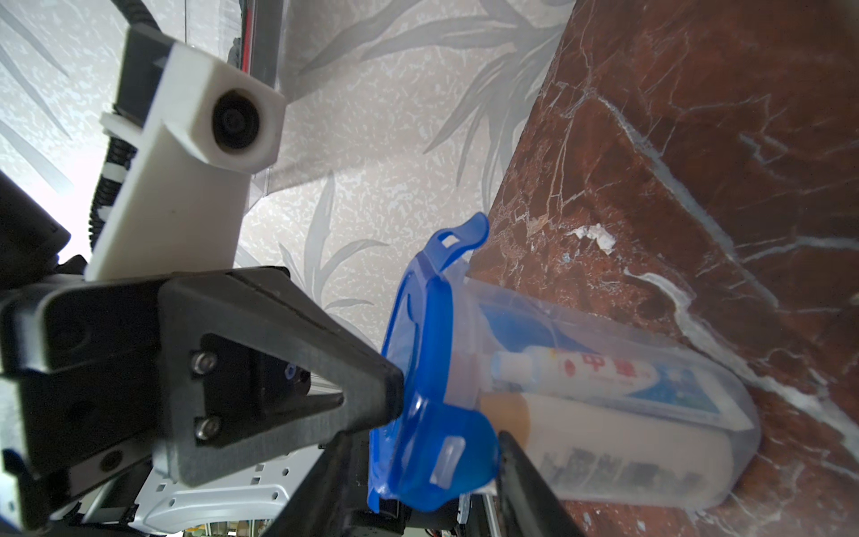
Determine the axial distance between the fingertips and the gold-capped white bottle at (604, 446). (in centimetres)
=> Approximately 0.6 centimetres
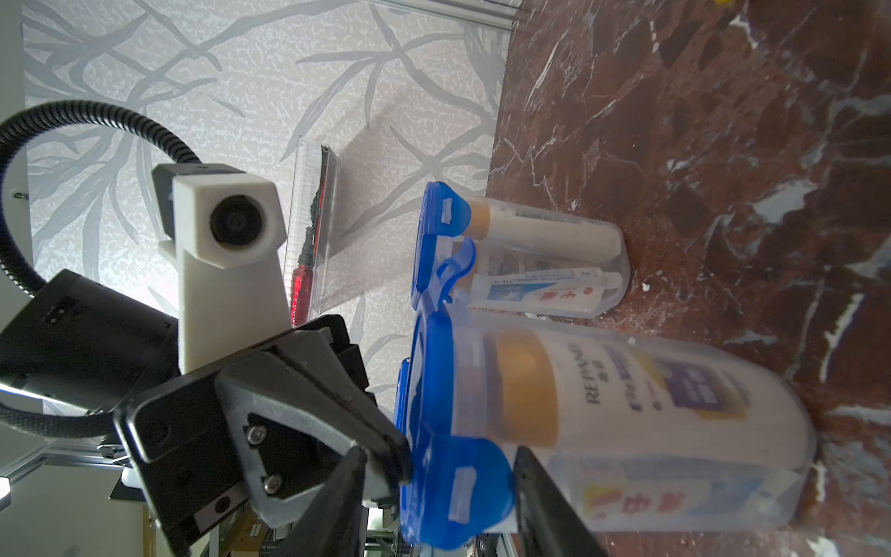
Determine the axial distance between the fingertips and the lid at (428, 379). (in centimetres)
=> Approximately 1.0 centimetres
